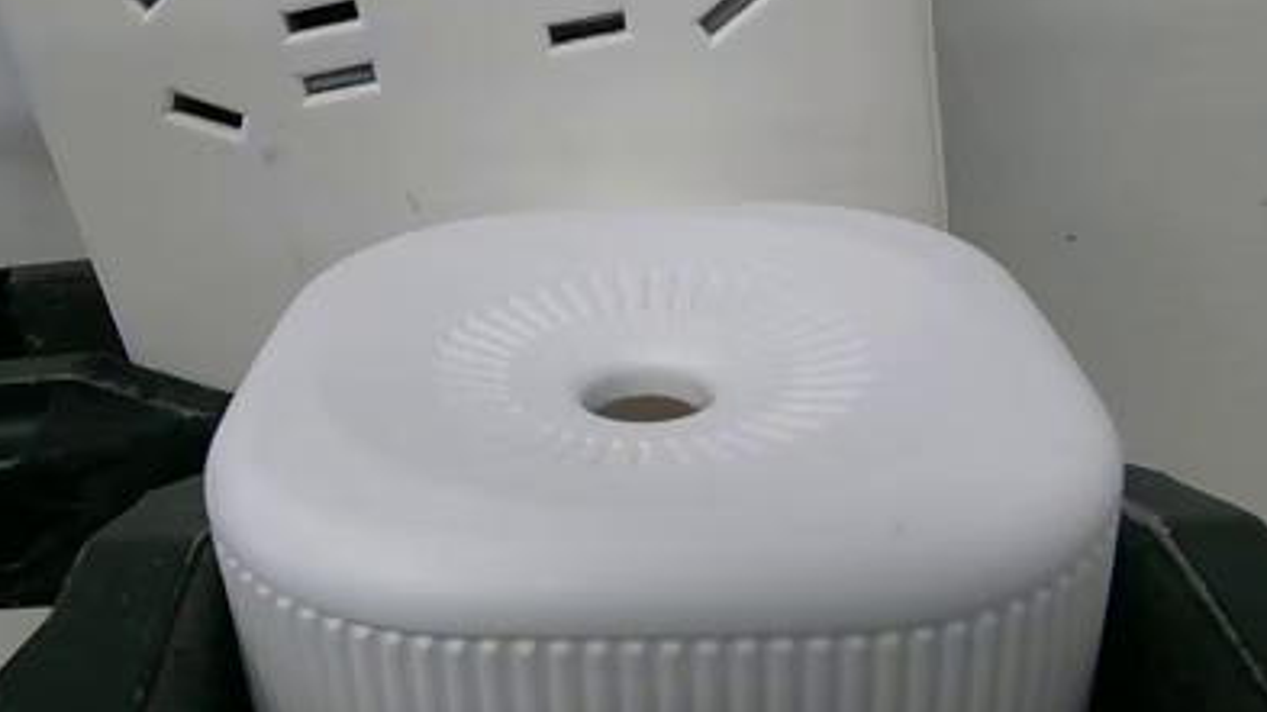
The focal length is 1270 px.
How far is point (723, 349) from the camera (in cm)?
8.7
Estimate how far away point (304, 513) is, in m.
0.069
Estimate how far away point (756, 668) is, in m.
0.063
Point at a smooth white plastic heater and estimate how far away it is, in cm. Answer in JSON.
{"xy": [668, 546], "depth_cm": 6.4}
